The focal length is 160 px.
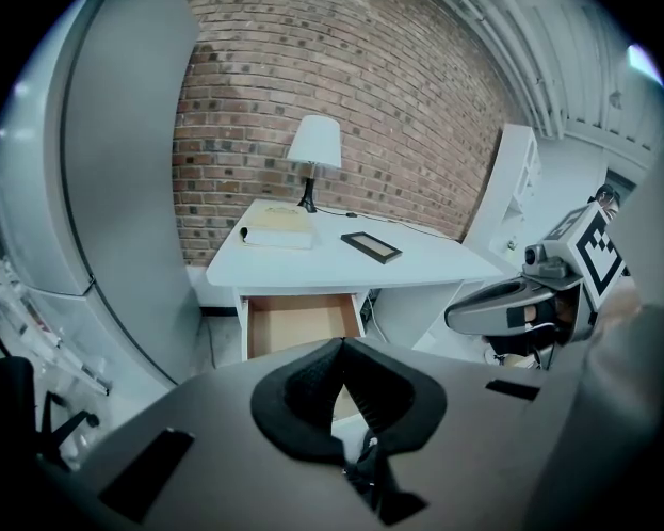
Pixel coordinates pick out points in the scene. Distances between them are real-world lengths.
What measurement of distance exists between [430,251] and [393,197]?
487mm

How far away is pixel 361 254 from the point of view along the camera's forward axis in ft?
1.315

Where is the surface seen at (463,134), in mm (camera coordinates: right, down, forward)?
(933, -939, 748)

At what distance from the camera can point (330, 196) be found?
79.3 centimetres

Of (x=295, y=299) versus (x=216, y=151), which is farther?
(x=216, y=151)

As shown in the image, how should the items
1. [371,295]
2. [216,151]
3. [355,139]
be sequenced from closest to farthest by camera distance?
[216,151] < [355,139] < [371,295]

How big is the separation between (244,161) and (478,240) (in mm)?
1825

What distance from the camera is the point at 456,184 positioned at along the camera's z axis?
0.984 m

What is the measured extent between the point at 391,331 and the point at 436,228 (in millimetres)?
897

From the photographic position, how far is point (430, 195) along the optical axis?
3.178 feet

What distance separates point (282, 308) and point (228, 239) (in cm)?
24.9

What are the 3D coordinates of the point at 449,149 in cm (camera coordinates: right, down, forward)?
(79.8, -79.4, 79.9)

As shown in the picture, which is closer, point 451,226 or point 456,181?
point 456,181

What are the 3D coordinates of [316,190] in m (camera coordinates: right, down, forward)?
(-0.081, -0.374, 0.753)

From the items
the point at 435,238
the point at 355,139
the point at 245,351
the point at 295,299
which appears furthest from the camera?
the point at 435,238

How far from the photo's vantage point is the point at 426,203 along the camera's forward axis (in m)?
0.997

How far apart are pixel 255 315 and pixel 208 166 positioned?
660 mm

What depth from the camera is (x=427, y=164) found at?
0.829m

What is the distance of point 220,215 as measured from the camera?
0.670 meters

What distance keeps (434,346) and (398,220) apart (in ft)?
3.131

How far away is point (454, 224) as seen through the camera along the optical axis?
1.216m

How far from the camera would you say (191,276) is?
745mm

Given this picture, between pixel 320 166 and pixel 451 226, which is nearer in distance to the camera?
pixel 320 166
